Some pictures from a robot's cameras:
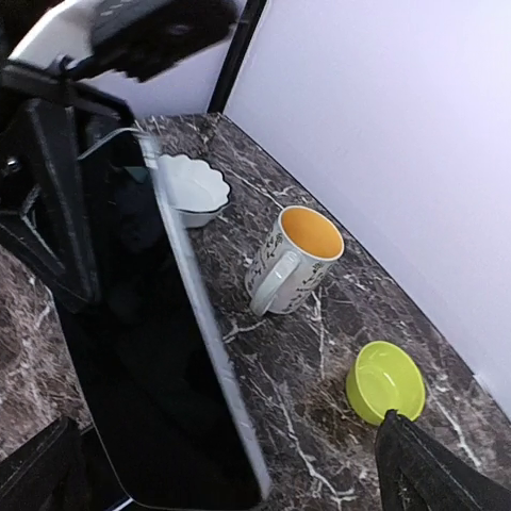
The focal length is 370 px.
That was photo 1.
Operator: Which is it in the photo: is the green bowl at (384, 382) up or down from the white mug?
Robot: down
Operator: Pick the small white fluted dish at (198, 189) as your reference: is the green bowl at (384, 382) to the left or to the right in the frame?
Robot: right
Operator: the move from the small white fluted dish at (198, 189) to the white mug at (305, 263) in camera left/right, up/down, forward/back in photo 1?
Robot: 131 mm to the right, 111 mm down, 155 mm back
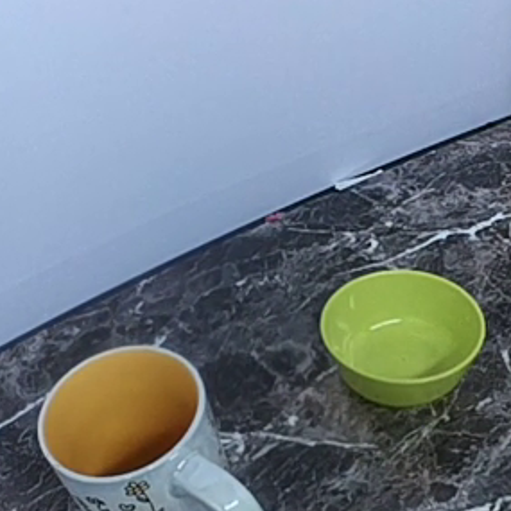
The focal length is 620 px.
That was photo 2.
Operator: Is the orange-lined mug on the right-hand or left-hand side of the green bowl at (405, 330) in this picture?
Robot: left
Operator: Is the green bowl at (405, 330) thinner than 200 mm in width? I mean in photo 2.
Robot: yes
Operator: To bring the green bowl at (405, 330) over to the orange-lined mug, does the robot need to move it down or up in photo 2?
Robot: down
